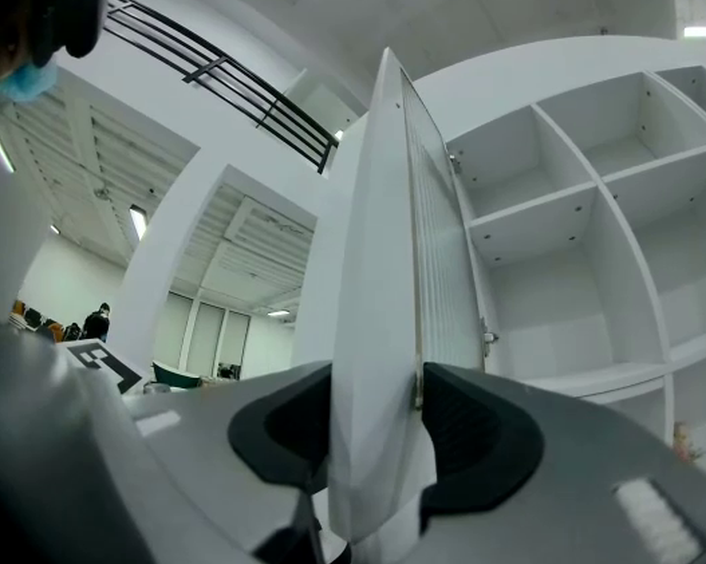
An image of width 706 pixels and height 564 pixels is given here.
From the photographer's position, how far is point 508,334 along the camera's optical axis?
406 millimetres

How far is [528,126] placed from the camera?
1.059 ft

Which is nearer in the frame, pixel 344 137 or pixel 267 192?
pixel 267 192

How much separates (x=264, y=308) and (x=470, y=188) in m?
5.741

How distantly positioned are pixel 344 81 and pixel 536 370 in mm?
3811

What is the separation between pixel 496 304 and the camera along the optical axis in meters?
0.446

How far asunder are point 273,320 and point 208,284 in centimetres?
268.1

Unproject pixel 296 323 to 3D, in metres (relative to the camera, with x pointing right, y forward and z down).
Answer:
(-0.361, 1.292, 0.265)

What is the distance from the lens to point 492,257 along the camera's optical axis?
1.412 ft

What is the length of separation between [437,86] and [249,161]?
1.433 meters

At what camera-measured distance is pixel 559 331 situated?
0.315m

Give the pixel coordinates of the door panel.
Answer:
[383,263]

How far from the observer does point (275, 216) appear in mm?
1803

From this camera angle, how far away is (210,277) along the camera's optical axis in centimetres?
369.0

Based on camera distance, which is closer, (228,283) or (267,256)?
(267,256)

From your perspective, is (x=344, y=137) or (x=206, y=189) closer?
(x=206, y=189)

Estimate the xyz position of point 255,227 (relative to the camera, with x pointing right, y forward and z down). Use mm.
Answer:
(-1058, 2059, -568)

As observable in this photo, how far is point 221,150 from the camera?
107.4 centimetres
